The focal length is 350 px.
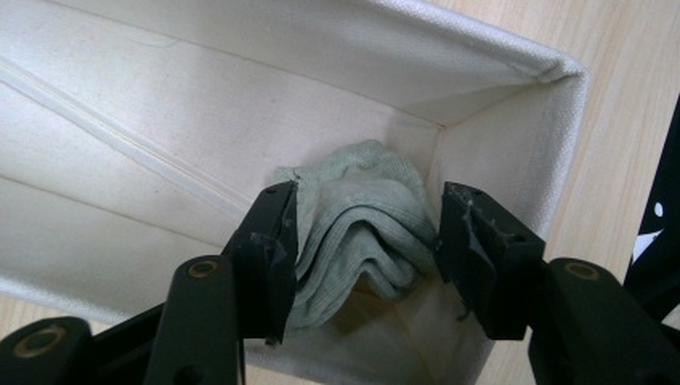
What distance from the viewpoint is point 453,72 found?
0.370 ft

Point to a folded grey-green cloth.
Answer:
(361, 220)

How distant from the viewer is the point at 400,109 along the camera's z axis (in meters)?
0.183

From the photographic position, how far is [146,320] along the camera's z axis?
0.064 metres

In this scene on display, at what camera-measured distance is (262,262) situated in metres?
0.073

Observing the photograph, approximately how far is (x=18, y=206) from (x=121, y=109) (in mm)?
75

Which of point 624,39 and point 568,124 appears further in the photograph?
point 624,39

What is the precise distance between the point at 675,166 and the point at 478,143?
0.618 feet

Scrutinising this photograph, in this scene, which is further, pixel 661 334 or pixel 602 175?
pixel 602 175

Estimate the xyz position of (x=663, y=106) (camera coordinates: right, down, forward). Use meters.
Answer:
(0.183, -0.049, 0.196)

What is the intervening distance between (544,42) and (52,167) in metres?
0.276

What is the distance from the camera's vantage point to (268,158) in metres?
0.186

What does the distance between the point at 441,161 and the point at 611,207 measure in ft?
0.354

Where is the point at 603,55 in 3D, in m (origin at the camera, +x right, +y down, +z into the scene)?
(0.149, -0.078, 0.195)

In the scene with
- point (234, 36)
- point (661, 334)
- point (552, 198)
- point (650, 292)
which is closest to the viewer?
point (661, 334)

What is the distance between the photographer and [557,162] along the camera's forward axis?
8.7cm

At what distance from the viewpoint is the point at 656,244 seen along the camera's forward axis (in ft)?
0.762

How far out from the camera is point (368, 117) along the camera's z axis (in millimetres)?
184
